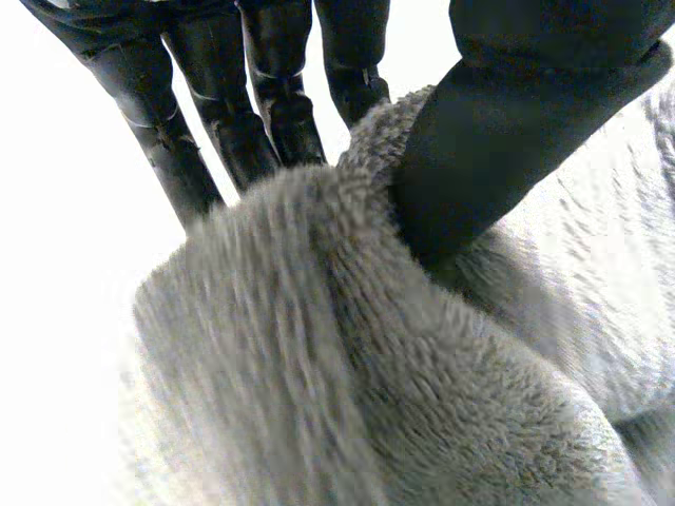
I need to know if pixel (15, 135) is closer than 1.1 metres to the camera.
yes
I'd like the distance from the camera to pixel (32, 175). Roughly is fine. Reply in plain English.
Pixel (32, 175) sits about 0.58 metres away.
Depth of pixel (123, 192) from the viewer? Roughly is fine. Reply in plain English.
Pixel (123, 192) sits about 0.62 metres away.
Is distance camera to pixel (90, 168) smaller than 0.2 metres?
no
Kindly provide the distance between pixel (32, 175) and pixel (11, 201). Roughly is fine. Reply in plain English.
About 0.05 metres apart.
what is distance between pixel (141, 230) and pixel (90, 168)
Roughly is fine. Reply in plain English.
~0.11 metres
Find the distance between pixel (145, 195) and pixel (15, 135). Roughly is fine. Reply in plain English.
Straight line: 0.18 metres.
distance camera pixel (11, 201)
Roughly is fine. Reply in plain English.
Its depth is about 0.58 metres.
